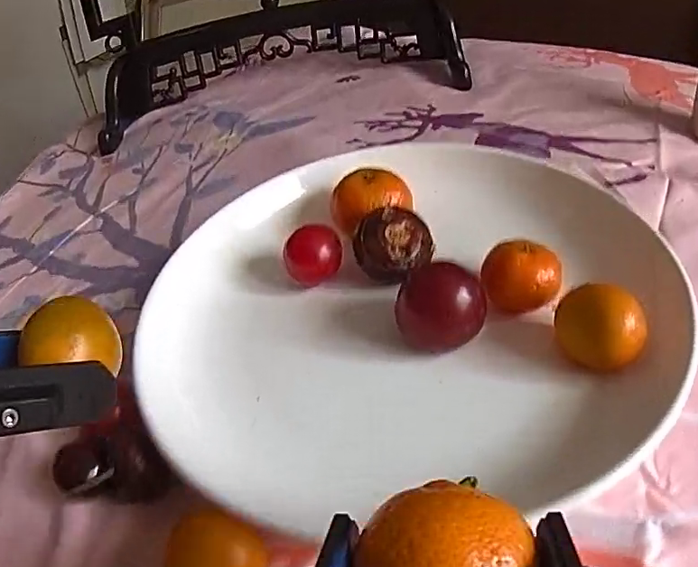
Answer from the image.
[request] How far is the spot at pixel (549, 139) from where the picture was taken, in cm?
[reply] 39.9 cm.
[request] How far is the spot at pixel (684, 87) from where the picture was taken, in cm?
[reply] 50.6 cm.
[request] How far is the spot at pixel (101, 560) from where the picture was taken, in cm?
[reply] 19.3 cm.
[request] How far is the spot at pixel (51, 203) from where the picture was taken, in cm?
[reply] 48.3 cm.
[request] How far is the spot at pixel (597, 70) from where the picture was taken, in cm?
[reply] 54.3 cm.
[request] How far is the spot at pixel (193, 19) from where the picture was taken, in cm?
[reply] 136.4 cm.
